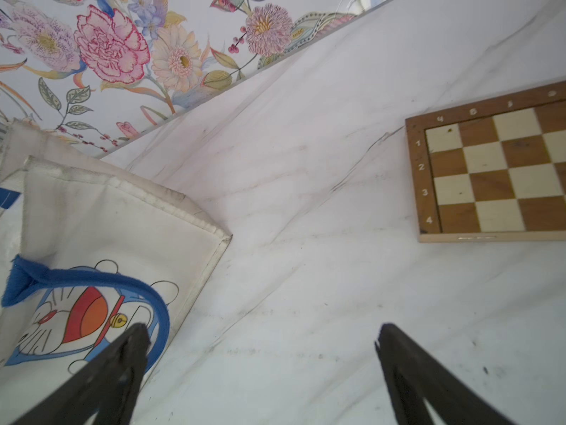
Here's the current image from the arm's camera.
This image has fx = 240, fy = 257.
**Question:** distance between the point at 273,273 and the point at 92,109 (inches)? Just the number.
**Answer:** 23.8

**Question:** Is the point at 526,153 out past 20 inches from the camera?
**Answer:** no

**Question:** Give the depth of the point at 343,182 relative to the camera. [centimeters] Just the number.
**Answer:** 30.8

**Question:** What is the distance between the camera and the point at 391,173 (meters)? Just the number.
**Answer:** 0.287

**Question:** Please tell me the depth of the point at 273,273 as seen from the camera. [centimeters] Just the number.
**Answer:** 30.9

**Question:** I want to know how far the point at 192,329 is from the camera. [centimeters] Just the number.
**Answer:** 33.3

